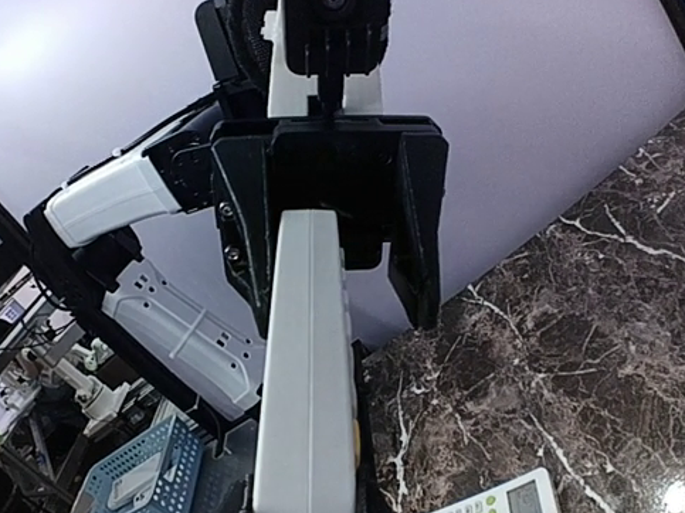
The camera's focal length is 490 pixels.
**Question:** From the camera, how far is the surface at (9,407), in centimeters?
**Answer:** approx. 296.7 cm

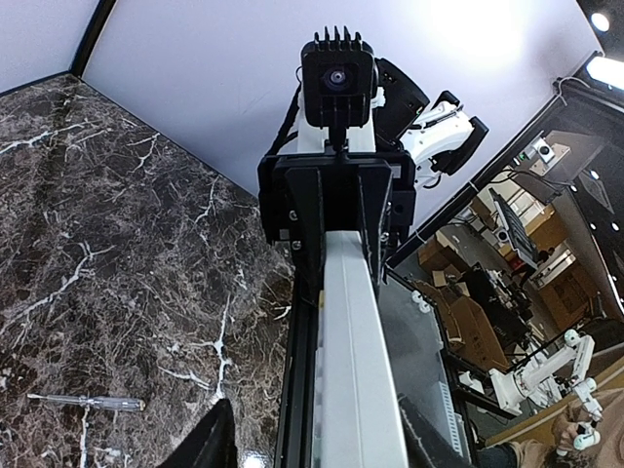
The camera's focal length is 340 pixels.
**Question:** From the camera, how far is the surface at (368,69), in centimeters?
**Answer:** approx. 15.1 cm

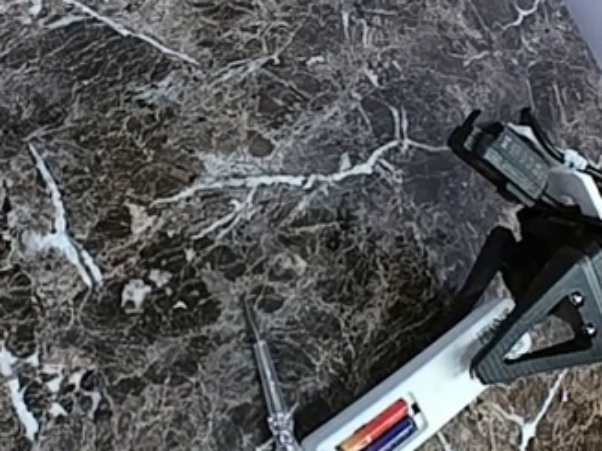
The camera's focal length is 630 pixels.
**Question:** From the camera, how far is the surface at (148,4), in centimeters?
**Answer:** approx. 32.4 cm

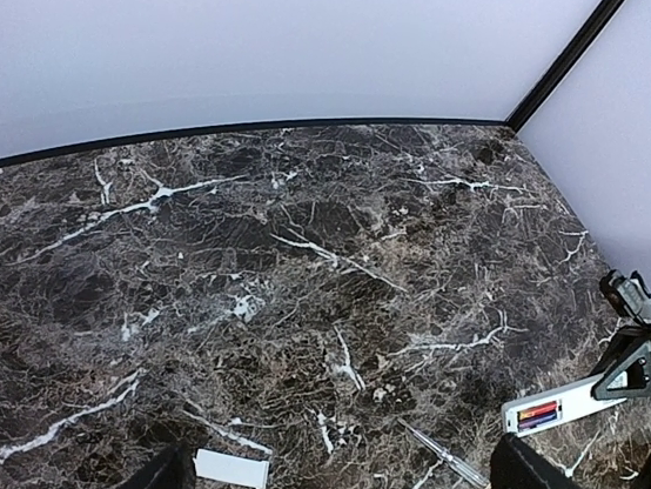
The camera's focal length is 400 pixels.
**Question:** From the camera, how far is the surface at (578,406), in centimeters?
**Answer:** approx. 33.4 cm

